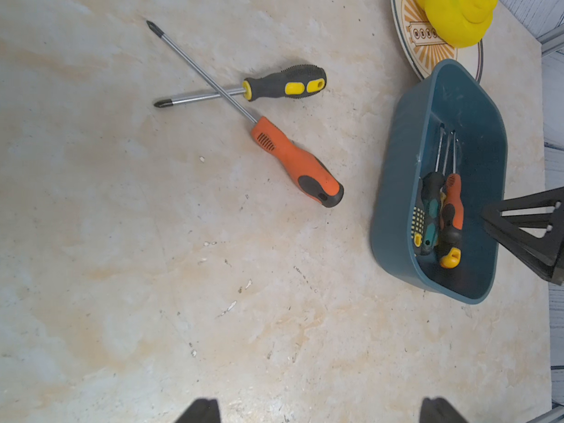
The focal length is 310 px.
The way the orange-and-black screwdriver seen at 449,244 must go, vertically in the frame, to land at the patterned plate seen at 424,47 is up.
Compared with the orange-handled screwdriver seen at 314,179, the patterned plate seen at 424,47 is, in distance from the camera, farther.
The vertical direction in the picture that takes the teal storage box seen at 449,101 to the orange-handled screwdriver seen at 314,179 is down.
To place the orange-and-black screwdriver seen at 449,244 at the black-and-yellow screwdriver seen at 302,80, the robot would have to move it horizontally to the left in the image.
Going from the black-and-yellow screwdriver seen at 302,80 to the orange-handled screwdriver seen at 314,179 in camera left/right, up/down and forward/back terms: 1.1 cm right, 8.5 cm down and 0.3 cm back.
